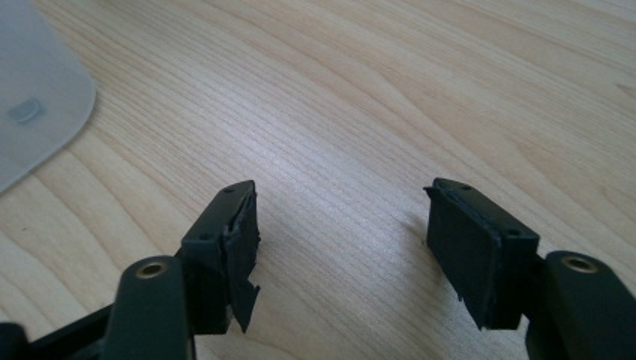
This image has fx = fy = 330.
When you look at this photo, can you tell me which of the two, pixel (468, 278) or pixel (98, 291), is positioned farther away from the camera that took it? pixel (98, 291)
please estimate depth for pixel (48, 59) roughly 147 mm
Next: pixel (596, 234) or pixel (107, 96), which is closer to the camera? pixel (596, 234)
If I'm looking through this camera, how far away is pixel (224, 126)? roughly 129 mm
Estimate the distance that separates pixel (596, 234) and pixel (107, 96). roughly 192 mm
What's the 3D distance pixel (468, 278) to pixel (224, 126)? roughly 100 mm
